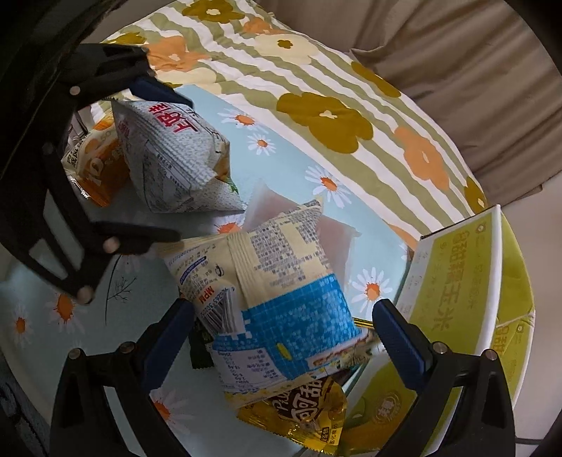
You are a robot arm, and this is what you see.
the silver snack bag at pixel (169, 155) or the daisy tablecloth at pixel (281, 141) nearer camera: The silver snack bag.
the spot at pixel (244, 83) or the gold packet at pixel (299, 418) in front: The gold packet at pixel (299, 418).
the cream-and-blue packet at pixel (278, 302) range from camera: 9.0 centimeters.
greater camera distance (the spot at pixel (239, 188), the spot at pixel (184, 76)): The spot at pixel (184, 76).
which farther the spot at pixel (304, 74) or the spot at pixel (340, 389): The spot at pixel (304, 74).
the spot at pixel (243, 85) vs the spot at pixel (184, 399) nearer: The spot at pixel (184, 399).
